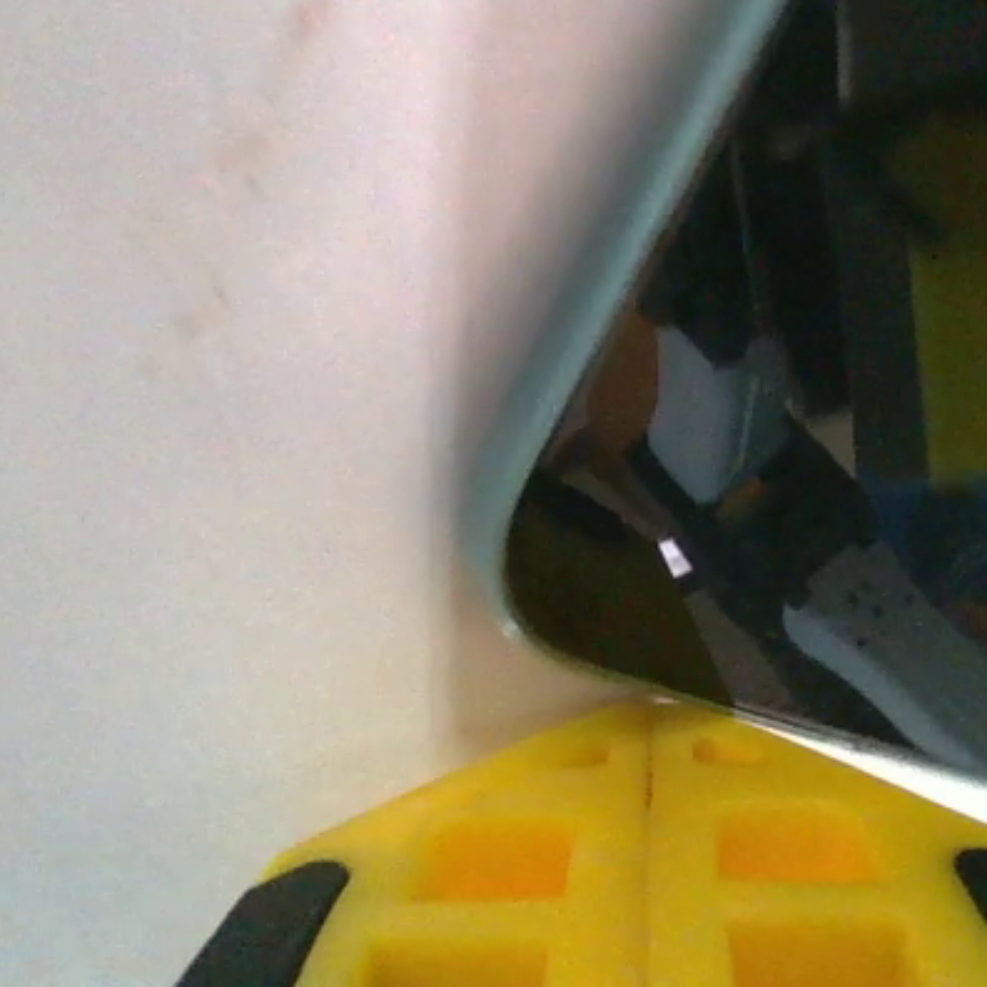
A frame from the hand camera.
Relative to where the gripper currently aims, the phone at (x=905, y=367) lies 2.2 cm right and 3.6 cm up.
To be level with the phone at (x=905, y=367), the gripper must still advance 0.9 cm.
